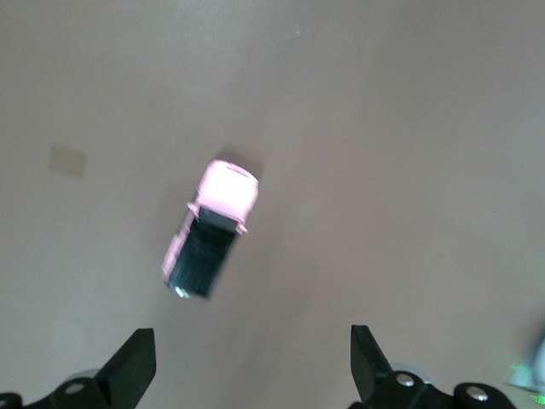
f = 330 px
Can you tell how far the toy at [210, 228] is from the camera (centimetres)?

30.0 centimetres

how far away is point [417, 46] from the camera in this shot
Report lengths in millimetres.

338 millimetres

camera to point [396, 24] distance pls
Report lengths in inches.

12.9 inches

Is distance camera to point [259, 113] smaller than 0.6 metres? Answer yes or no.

yes

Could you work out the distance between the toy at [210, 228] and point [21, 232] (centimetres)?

17.7 centimetres

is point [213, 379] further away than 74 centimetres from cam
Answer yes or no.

no

